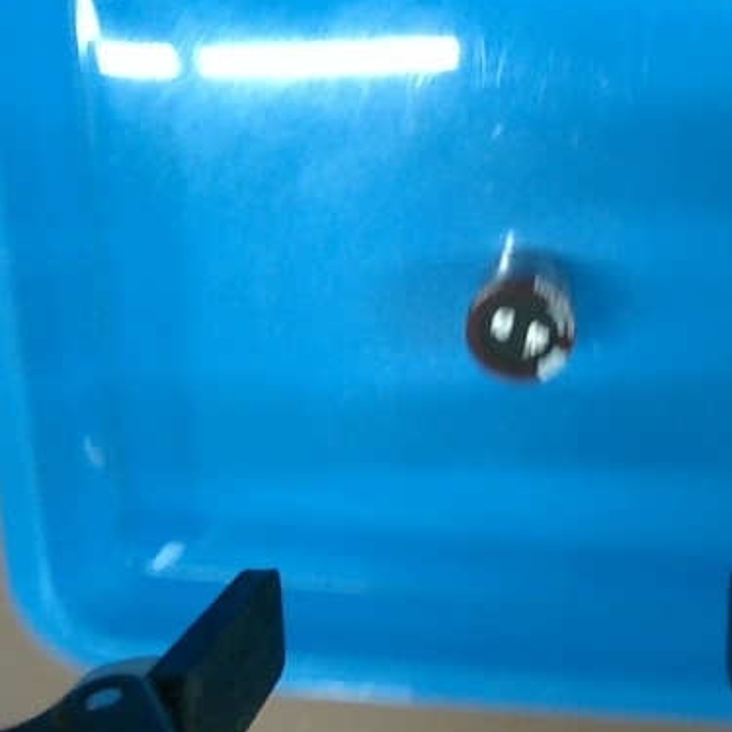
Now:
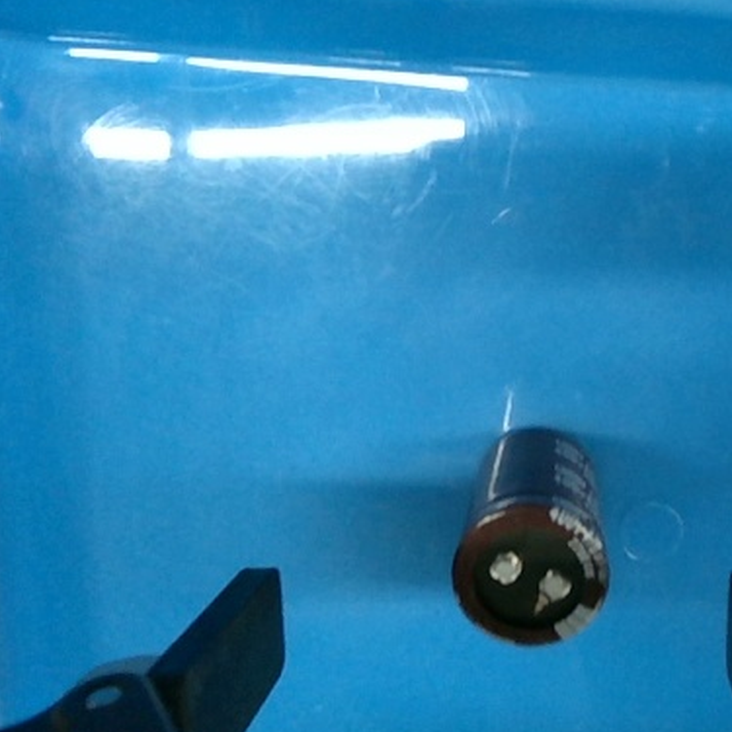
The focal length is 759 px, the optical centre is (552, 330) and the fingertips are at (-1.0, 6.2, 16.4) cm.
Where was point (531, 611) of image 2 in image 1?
[521, 357]
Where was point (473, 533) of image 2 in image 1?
[480, 301]
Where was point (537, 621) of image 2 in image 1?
[525, 361]
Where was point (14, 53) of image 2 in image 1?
out of view
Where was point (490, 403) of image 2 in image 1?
[492, 234]
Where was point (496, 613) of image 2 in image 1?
[495, 358]
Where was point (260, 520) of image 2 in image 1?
[316, 317]
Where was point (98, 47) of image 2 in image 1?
out of view
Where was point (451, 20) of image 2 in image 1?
out of view
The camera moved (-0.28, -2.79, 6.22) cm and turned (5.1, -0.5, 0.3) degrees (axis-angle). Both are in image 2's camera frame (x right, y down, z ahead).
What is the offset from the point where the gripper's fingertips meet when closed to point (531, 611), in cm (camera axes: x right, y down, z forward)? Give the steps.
In image 1: (521, 357)
Lens distortion: small
Without the rotation = (521, 357) rotated by (-5.1, 0.5, -0.3) degrees = (528, 425)
Disparity in y = 425 - 611 = -186 px
Pixels from centre = 425 - 330 = 95 px
Depth = (focal length * move down - pixels from centre * move ahead) / disparity = (759 * (-2.79) - 95 * 6.22) / (-186) = (-2117.61 - 590.9) / (-186) = -2708.51 / (-186) = 14.6 cm
Right of the camera = (x - centre x) * depth / focal length = (531 - 552) * 14.6 / 759 = -0.4 cm
Down from the camera = (y - centre y) * depth / focal length = (611 - 330) * 14.6 / 759 = 5.4 cm
Offset = (right, down, depth) - fingertips = (-0.4, 5.4, 14.6) - (-1.0, 6.2, 16.4) = (0.6, -0.8, -1.8) cm
Would the fingertips close on that exact spot? yes
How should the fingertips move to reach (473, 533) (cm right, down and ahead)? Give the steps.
In image 1: (480, 301)
Lens distortion: small
Without the rotation = (480, 301) rotated by (-5.1, 0.5, -0.3) degrees = (487, 369)
Disparity in y = 369 - 533 = -164 px
Pixels from centre = 369 - 330 = 39 px
Depth = (focal length * move down - pixels from centre * move ahead) / disparity = (759 * (-2.79) - 39 * 6.22) / (-164) = (-2117.61 - 242.58) / (-164) = -2360.19 / (-164) = 14.4 cm
Right of the camera = (x - centre x) * depth / focal length = (473 - 552) * 14.4 / 759 = -1.5 cm
Down from the camera = (y - centre y) * depth / focal length = (533 - 330) * 14.4 / 759 = 3.9 cm
Offset = (right, down, depth) - fingertips = (-1.5, 3.9, 14.4) - (-1.0, 6.2, 16.4) = (-0.5, -2.3, -2.0) cm
Would the fingertips close on that exact spot? no
